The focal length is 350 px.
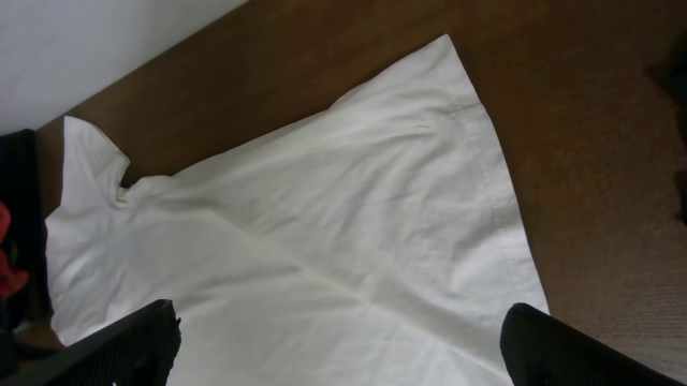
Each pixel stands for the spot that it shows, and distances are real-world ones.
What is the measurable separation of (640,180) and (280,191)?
30.0 centimetres

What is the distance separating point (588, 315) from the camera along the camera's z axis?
257 mm

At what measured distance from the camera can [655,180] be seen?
24.3 cm

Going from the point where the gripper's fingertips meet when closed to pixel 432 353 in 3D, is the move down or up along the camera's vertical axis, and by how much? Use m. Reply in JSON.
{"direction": "down", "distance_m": 0.105}

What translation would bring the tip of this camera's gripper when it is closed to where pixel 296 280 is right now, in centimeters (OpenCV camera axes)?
(-4.4, 5.5, 25.9)

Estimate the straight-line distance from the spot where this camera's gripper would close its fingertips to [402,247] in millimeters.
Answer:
225

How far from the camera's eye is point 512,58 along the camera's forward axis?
281mm

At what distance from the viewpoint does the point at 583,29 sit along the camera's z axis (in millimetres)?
262

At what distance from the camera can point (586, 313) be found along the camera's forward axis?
257 millimetres

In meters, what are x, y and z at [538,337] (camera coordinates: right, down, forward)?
(0.045, 0.033, 0.079)

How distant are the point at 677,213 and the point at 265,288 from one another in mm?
349

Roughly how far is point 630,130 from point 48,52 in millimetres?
575

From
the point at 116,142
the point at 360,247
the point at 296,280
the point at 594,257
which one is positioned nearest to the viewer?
the point at 594,257

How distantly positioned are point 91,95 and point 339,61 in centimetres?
38.9

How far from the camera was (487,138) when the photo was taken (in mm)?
287

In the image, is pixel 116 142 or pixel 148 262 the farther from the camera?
pixel 116 142

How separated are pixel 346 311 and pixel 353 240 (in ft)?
0.224

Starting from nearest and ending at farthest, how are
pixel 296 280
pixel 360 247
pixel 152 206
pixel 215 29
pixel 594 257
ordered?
pixel 594 257
pixel 360 247
pixel 296 280
pixel 215 29
pixel 152 206

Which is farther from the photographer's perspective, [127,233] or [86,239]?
[86,239]

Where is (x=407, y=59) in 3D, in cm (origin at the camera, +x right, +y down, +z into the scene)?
(6.0, -12.0, 31.4)

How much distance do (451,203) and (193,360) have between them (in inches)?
13.57

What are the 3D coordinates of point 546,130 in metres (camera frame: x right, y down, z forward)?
(0.161, -0.048, 0.270)

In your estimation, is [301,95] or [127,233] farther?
[127,233]

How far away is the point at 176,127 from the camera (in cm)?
42.7

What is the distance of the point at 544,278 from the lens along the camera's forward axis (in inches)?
10.57

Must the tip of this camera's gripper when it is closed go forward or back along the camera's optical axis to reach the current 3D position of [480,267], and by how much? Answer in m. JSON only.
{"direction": "forward", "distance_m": 0.191}

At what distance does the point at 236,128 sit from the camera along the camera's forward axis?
0.390 metres
